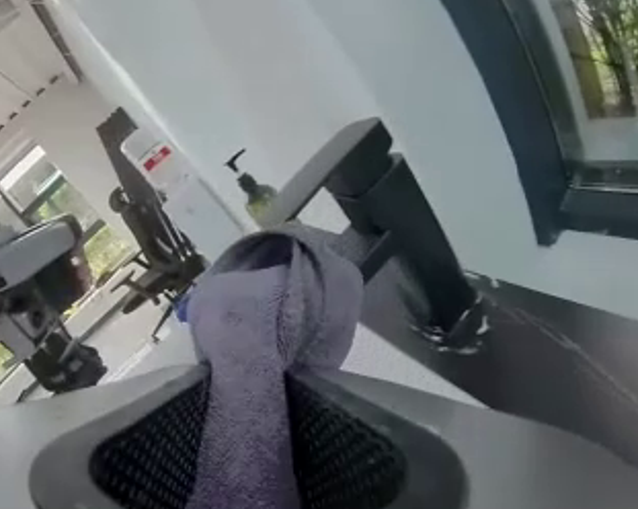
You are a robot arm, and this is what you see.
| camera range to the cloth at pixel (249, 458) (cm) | 9.8 |
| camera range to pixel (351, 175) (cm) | 17.8 |
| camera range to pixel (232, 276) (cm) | 11.6 |
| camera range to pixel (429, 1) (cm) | 35.3 |
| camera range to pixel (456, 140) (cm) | 42.8 |
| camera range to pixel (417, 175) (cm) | 40.4 |
